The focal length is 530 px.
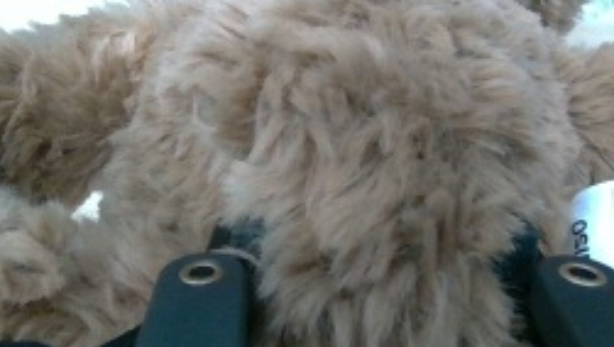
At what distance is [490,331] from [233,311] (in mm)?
33

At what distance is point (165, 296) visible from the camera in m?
0.066

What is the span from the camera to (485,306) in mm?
70

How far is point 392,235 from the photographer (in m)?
0.070

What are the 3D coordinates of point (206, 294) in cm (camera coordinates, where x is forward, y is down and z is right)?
(6.7, 1.5, -1.3)

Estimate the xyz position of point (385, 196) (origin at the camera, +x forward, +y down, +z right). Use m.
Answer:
(0.072, 0.003, 0.010)

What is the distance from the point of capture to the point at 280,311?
0.070 meters

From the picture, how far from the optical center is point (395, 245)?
70 mm

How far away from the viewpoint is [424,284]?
2.75 inches

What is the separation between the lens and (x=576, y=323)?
2.40 inches

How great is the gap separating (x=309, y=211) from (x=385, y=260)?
1.2cm

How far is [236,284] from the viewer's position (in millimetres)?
68

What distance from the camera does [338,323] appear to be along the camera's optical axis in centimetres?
6.9

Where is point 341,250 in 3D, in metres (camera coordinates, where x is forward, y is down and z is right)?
(0.070, 0.010, 0.004)
